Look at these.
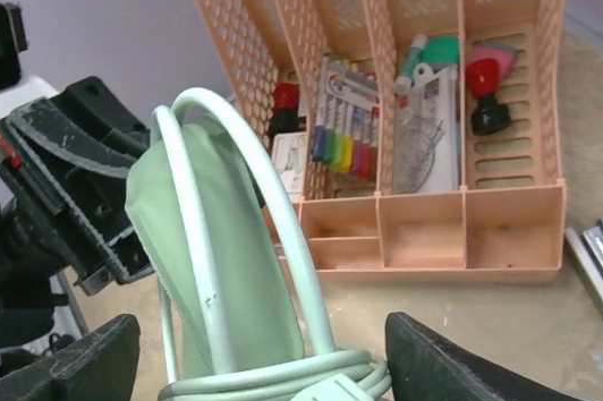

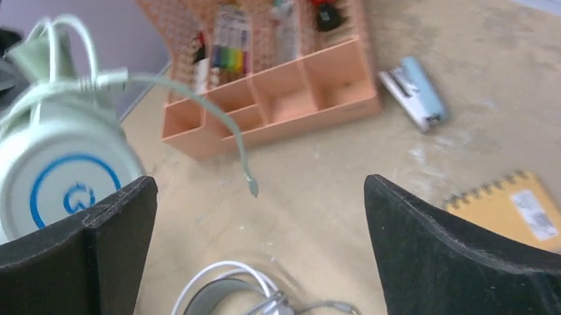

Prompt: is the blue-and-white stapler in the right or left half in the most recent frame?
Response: right

